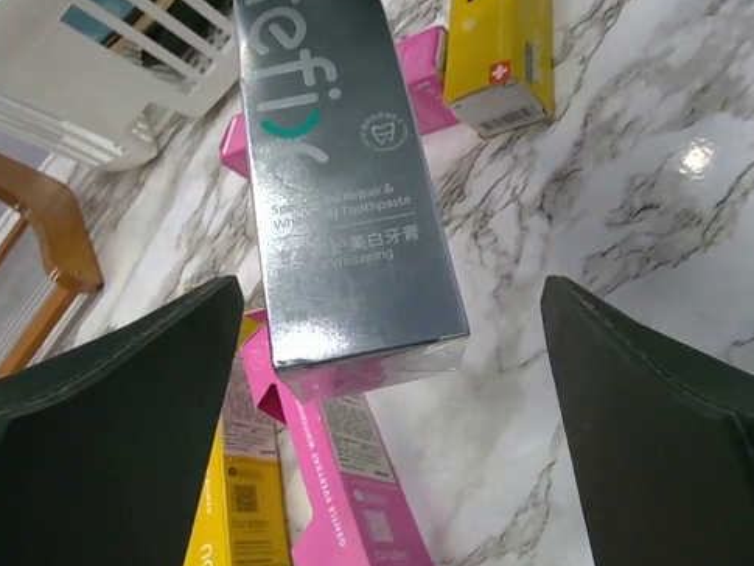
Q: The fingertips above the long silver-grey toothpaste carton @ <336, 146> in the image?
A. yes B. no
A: B. no
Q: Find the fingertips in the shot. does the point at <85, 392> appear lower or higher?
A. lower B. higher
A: A. lower
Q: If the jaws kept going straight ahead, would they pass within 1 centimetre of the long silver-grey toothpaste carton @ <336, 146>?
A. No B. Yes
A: A. No
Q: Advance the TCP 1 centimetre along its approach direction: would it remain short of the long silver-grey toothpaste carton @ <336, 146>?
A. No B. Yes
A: B. Yes
